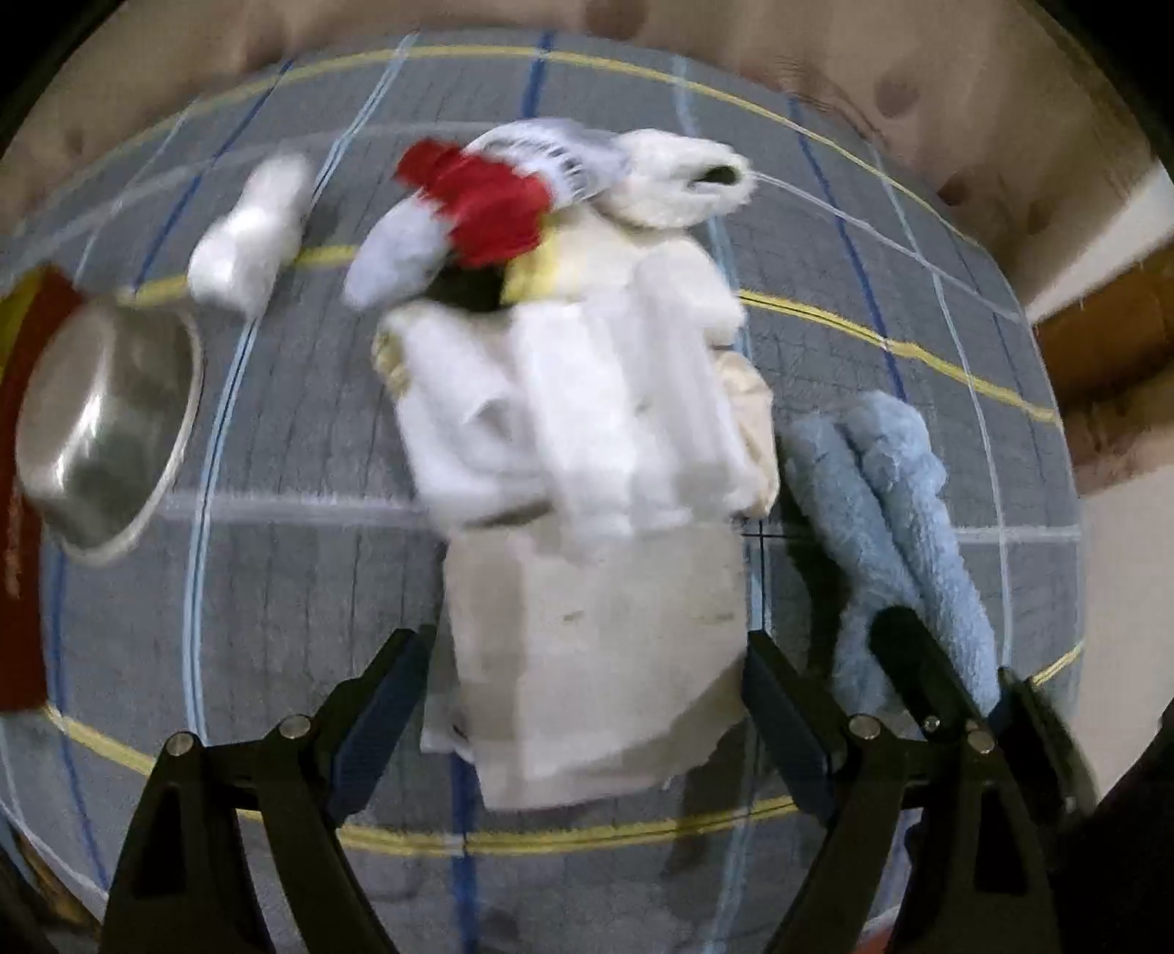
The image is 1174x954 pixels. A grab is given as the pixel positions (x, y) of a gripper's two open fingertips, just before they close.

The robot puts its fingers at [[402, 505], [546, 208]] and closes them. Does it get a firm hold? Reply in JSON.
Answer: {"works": false, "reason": "slips"}

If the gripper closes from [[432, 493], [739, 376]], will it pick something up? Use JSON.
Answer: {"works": true}

